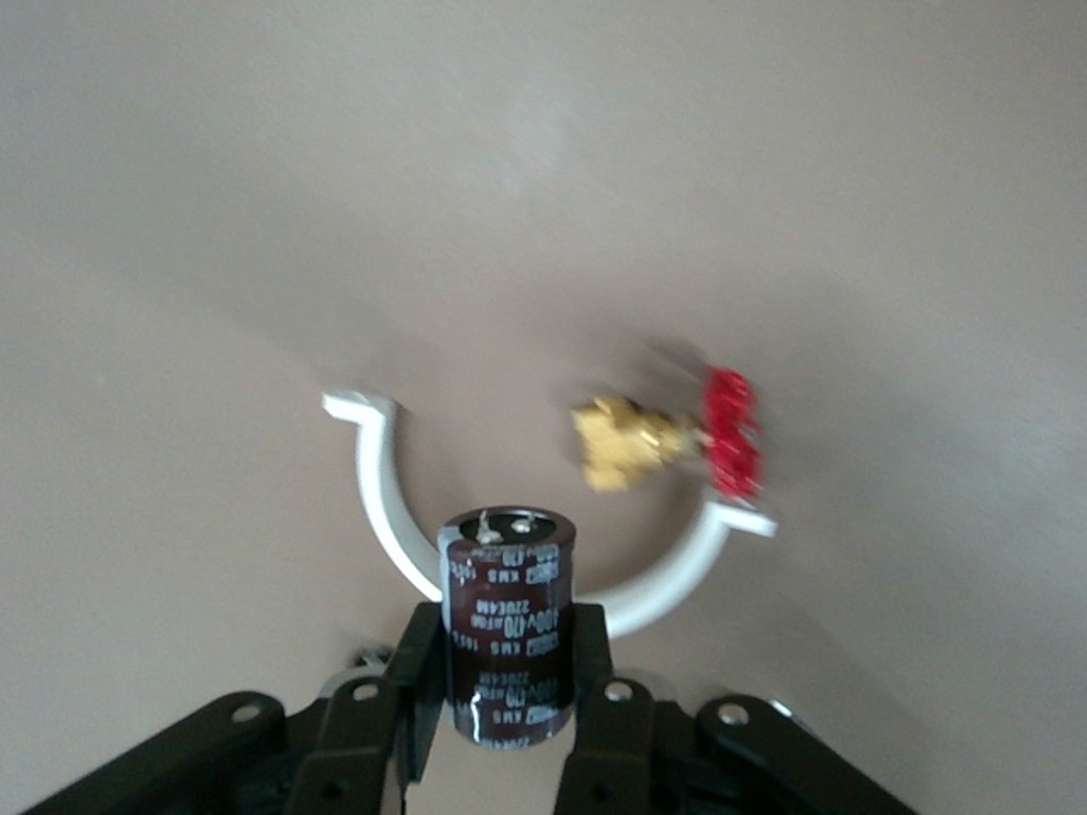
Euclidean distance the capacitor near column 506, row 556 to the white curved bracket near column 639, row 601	7.0 inches
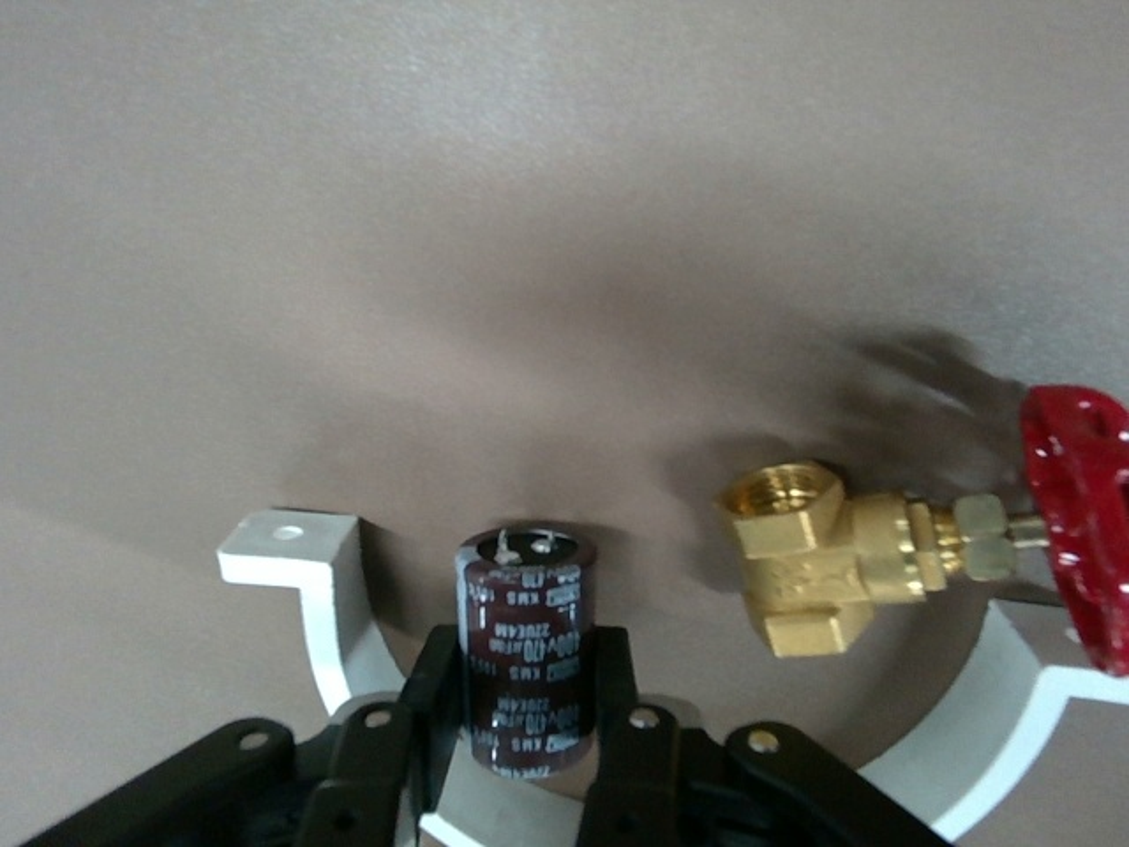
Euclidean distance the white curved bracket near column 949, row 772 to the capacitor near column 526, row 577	4.2 inches
